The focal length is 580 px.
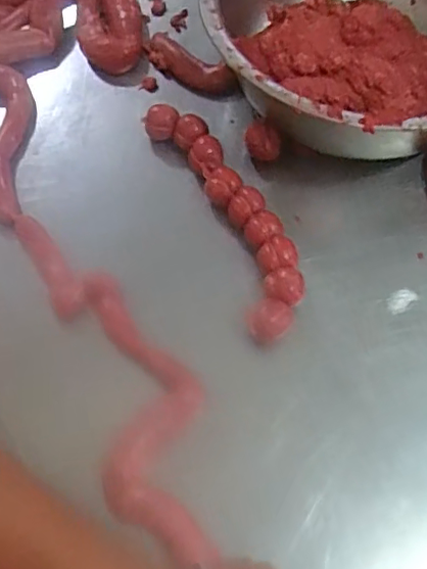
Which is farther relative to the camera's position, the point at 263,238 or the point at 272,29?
the point at 272,29

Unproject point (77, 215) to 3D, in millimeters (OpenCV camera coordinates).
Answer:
(-138, -71, 587)

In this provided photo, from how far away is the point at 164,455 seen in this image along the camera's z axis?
17.64 inches

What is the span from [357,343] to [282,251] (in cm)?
10.6

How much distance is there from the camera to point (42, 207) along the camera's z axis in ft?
1.94

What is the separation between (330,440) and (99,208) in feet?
1.03

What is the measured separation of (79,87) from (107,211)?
185 millimetres

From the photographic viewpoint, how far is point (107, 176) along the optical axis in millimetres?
614

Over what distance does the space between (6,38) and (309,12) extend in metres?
0.35

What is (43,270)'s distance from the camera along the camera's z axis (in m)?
0.56

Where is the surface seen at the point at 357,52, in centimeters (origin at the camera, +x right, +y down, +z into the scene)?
(15.6, -25.3, 62.9)

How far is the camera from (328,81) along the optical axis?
1.988 feet

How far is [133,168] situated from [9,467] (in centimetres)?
36.0

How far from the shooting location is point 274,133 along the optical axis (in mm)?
598

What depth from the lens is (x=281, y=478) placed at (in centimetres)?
46.0

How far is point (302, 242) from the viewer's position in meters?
0.60

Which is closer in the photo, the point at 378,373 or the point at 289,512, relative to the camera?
the point at 289,512

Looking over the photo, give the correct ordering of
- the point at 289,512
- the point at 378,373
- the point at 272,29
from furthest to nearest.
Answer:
1. the point at 272,29
2. the point at 378,373
3. the point at 289,512

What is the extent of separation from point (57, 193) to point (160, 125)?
129mm

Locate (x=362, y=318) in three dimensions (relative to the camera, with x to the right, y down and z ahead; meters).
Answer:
(0.136, 0.030, 0.531)

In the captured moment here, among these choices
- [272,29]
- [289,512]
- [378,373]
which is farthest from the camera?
[272,29]

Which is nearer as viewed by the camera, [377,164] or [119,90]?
[377,164]

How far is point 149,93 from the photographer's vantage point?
26.28 inches
